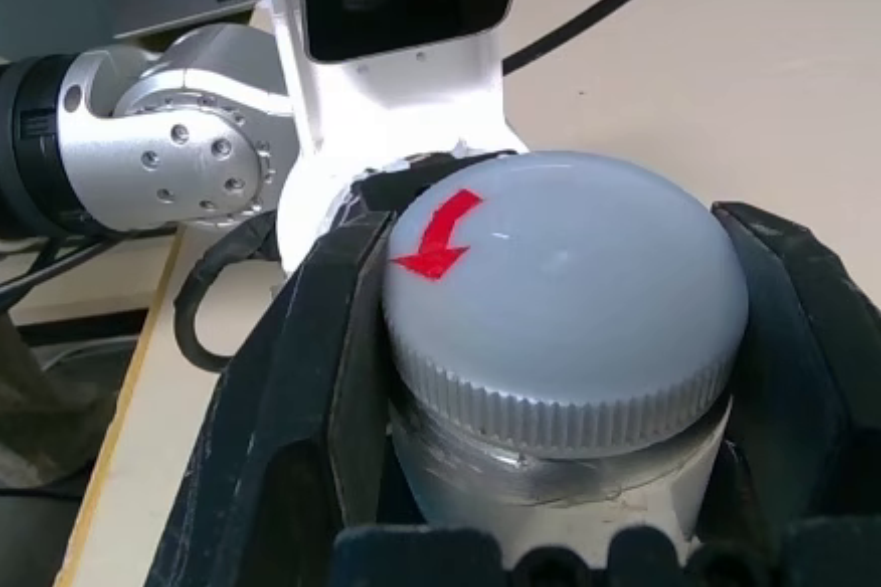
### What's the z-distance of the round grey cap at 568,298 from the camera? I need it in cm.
Roughly 10.9 cm.

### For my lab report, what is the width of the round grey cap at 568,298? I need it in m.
Roughly 0.051 m.

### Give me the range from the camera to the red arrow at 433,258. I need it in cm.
Roughly 11.4 cm.

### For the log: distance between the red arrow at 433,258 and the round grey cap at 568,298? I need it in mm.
Roughly 20 mm.

